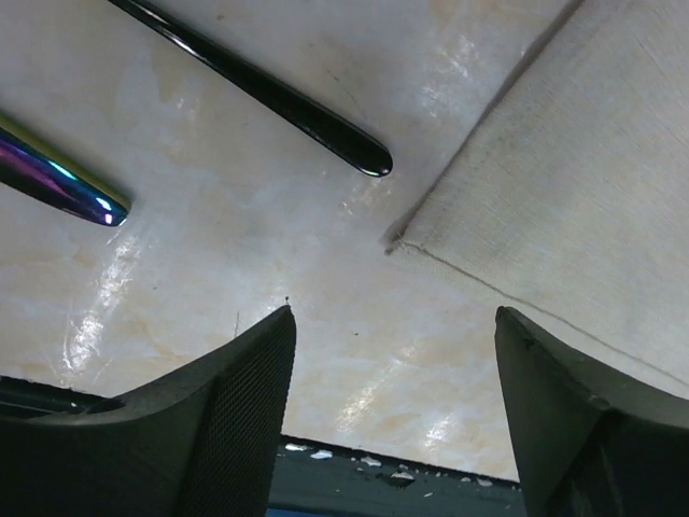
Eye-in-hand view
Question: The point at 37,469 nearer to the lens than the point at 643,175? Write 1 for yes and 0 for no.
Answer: 1

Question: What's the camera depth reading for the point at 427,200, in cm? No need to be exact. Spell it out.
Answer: Sixteen centimetres

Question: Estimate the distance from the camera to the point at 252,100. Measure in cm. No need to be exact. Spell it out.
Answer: Fourteen centimetres

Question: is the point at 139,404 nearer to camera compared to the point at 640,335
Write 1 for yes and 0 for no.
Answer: 1

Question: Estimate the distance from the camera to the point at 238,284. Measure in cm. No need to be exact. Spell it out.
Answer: Eighteen centimetres

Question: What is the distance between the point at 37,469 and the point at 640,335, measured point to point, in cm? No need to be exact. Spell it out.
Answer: Twenty-six centimetres

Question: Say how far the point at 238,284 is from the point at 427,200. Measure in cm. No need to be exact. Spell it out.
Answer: Eight centimetres

